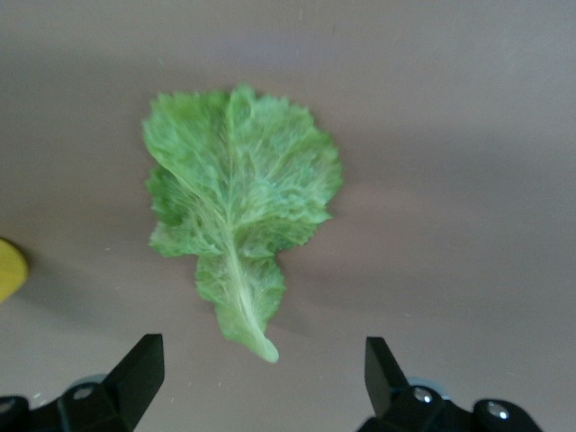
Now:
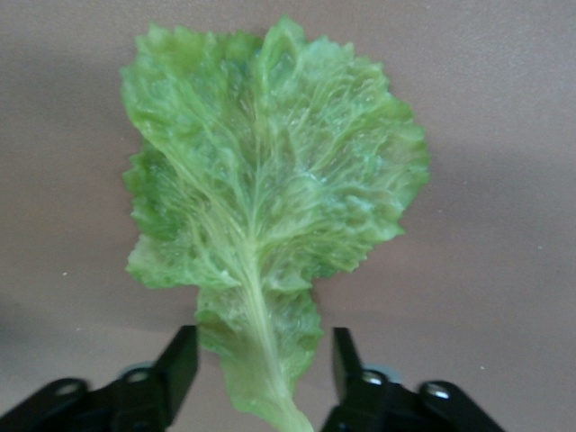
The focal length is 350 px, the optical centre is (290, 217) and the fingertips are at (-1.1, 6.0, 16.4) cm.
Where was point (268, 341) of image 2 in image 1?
[243, 290]
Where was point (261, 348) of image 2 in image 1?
[239, 295]
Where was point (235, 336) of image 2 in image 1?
[222, 288]
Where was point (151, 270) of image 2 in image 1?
[165, 245]
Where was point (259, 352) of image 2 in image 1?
[238, 298]
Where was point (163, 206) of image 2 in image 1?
[172, 202]
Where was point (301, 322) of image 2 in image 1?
[269, 280]
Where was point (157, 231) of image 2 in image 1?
[168, 219]
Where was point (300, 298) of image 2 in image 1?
[267, 263]
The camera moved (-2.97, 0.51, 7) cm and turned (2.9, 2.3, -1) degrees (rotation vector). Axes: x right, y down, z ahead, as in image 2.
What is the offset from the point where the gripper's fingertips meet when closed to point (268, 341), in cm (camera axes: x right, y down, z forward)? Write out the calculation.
Match in image 1: (243, 290)
Lens distortion: small
Corrected for the turn = (243, 290) rotated by (-2.9, -2.3, 1) degrees = (227, 308)
Parallax in x = 227 - 268 = -41 px
Pixels from centre = 227 - 290 = -63 px
Depth = (focal length * move right - pixels from centre * move ahead) / parallax = (350 * (-2.97) - (-63) * 7) / (-41) = (-1039.5 - (-441)) / (-41) = -598.5 / (-41) = 14.6 cm
Right of the camera = (x - centre x) * depth / focal length = (268 - 290) * 14.6 / 350 = -0.9 cm
Down from the camera = (y - centre y) * depth / focal length = (341 - 217) * 14.6 / 350 = 5.2 cm
Offset = (right, down, depth) - fingertips = (-0.9, 5.2, 14.6) - (-1.1, 6.0, 16.4) = (0.2, -0.8, -1.8) cm
Between the fingers? yes
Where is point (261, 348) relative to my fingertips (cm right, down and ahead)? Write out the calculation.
Match in image 1: (239, 295)
Lens distortion: small
Corrected for the turn = (239, 295) rotated by (-2.9, -2.3, 1) degrees = (222, 313)
Parallax in x = 222 - 261 = -39 px
Pixels from centre = 222 - 290 = -68 px
Depth = (focal length * move right - pixels from centre * move ahead) / parallax = (350 * (-2.97) - (-68) * 7) / (-39) = (-1039.5 - (-476)) / (-39) = -563.5 / (-39) = 14.4 cm
Right of the camera = (x - centre x) * depth / focal length = (261 - 290) * 14.4 / 350 = -1.2 cm
Down from the camera = (y - centre y) * depth / focal length = (348 - 217) * 14.4 / 350 = 5.4 cm
Offset = (right, down, depth) - fingertips = (-1.2, 5.4, 14.4) - (-1.1, 6.0, 16.4) = (-0.1, -0.6, -2.0) cm
Between the fingers? yes
